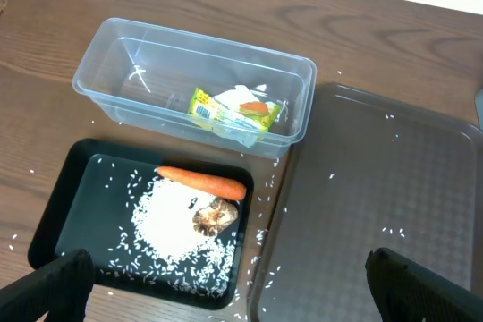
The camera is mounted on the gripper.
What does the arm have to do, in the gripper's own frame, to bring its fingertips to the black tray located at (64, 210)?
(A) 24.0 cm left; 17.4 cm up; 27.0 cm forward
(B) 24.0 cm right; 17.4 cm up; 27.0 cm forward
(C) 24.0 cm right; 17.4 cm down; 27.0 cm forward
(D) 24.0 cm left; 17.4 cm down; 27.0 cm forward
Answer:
D
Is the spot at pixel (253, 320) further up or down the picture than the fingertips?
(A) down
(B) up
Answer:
A
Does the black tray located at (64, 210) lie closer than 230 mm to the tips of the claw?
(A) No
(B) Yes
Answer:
A
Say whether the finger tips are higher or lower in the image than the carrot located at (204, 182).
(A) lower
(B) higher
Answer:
A
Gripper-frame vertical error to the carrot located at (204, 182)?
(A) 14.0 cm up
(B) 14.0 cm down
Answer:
B
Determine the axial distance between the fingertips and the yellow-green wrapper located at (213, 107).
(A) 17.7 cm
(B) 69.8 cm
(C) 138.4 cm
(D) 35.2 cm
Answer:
D
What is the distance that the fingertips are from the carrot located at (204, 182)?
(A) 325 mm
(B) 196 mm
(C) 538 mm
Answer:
A
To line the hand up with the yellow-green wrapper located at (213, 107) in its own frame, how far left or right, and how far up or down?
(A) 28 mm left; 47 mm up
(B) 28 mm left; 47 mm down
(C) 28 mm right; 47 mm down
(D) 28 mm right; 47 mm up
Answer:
B
